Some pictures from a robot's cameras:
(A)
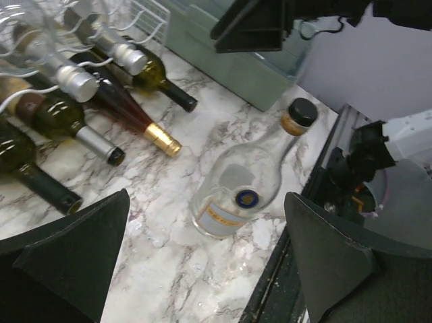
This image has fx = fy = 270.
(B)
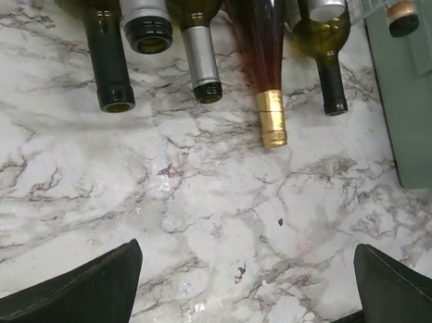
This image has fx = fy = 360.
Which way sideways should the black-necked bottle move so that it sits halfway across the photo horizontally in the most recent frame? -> Right
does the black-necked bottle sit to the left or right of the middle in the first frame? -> Left
